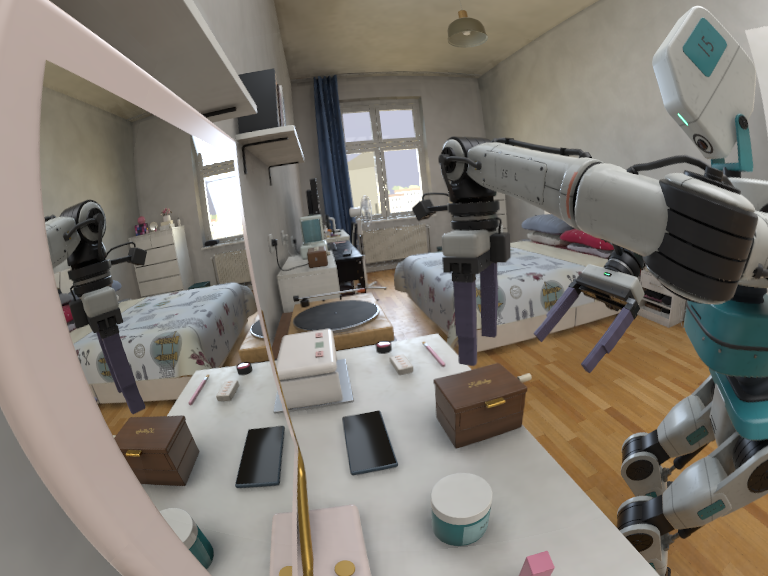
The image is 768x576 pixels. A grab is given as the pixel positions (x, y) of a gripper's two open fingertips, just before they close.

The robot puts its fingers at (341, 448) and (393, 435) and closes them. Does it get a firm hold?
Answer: Yes

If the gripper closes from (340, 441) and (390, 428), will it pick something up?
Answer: Yes

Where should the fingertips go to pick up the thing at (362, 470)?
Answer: [[340, 446], [395, 435]]

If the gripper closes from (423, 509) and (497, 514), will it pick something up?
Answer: Yes

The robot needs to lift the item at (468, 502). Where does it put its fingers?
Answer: [[422, 509], [499, 509]]

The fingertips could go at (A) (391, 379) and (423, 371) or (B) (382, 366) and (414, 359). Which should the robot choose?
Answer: B

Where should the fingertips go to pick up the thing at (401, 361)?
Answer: [[383, 370], [420, 364]]

